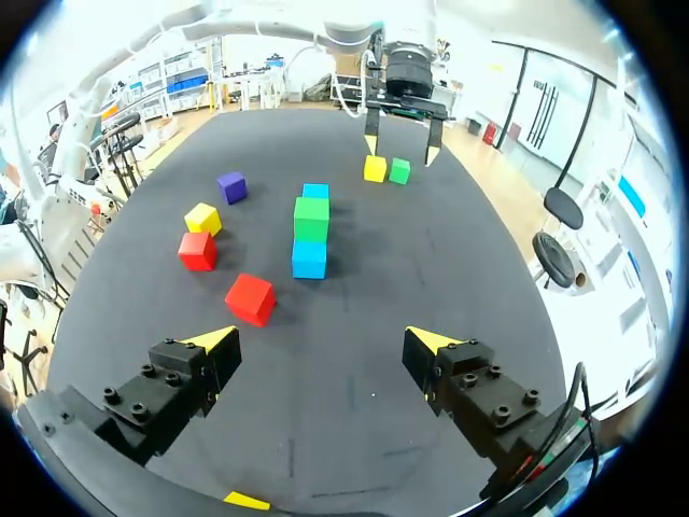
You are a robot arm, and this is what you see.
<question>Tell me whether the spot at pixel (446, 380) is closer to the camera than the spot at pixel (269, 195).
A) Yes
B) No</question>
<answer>A)</answer>
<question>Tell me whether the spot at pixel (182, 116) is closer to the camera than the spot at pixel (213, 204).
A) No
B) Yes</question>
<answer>A)</answer>
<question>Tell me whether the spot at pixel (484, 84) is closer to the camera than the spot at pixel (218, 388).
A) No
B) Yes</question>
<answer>A)</answer>
